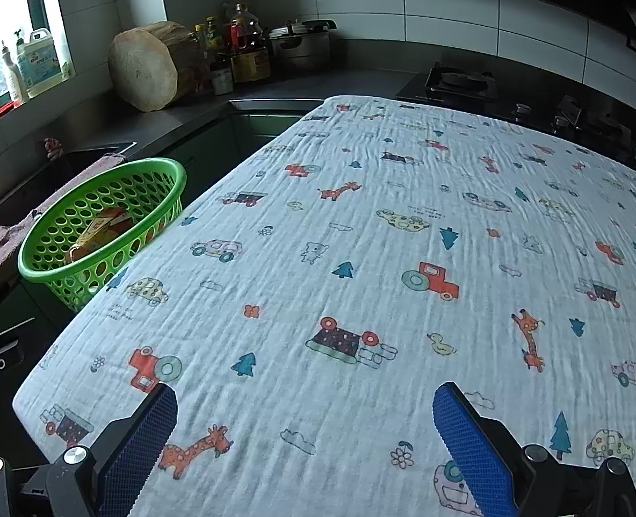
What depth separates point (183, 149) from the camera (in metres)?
0.727

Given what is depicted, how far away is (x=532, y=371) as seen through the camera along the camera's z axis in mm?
178

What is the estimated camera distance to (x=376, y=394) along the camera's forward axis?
18.0 centimetres

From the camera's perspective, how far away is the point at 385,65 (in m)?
1.047

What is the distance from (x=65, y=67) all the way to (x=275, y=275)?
116.0 cm

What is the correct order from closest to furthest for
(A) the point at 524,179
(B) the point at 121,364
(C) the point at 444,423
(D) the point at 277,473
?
(C) the point at 444,423 < (D) the point at 277,473 < (B) the point at 121,364 < (A) the point at 524,179

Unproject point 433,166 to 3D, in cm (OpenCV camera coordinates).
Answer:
(14.6, -11.9, 39.2)

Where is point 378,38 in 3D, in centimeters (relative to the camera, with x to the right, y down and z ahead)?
(22.5, -80.6, 99.6)

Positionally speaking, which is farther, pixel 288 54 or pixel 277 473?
pixel 288 54

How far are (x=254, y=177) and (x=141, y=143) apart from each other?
1.407 ft

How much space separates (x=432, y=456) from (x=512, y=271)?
173 millimetres

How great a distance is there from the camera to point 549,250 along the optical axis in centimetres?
26.4

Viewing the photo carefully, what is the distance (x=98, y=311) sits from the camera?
0.801 feet

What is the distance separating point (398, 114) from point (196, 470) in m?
0.613

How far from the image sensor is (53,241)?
0.399 m

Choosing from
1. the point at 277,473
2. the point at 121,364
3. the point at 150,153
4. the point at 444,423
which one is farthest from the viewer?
the point at 150,153

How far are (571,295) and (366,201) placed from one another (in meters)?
0.220

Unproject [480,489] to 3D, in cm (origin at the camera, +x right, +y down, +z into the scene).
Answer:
(4.4, 5.9, 6.3)

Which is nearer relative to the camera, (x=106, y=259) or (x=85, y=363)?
(x=85, y=363)

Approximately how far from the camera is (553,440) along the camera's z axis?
0.457 ft

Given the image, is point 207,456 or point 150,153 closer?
point 207,456

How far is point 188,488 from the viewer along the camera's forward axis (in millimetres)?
138

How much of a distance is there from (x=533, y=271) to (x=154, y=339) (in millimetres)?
315
